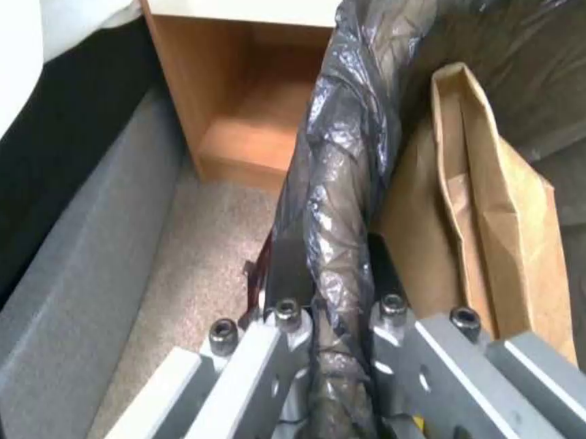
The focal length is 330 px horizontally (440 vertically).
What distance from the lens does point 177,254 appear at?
0.615 metres

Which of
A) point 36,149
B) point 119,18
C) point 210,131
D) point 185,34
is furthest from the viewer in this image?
point 210,131

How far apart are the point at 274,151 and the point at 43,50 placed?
0.361 meters

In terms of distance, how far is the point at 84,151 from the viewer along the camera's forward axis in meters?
0.437

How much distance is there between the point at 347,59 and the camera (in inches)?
5.18

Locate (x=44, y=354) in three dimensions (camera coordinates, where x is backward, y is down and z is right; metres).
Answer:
(-0.404, 0.123, -0.300)

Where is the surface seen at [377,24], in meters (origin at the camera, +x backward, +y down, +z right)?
(-0.132, -0.058, 0.033)

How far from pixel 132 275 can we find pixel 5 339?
0.191 meters

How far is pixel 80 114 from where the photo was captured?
41.6cm

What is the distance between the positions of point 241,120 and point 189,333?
320mm

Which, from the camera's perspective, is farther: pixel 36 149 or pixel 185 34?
pixel 185 34

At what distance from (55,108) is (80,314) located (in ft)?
0.667

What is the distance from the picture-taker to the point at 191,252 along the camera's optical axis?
615 millimetres

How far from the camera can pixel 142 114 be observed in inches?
20.82

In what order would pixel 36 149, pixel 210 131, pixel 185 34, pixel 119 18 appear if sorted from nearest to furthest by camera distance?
pixel 36 149
pixel 119 18
pixel 185 34
pixel 210 131

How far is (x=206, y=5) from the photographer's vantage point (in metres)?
0.424

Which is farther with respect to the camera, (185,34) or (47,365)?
(185,34)

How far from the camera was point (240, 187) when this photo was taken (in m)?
0.673

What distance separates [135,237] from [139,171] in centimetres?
8.1

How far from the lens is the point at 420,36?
131mm

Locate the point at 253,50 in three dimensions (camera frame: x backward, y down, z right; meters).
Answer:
(-0.770, -0.293, -0.092)

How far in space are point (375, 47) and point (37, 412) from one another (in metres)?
0.491

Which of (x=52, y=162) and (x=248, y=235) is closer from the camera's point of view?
(x=52, y=162)
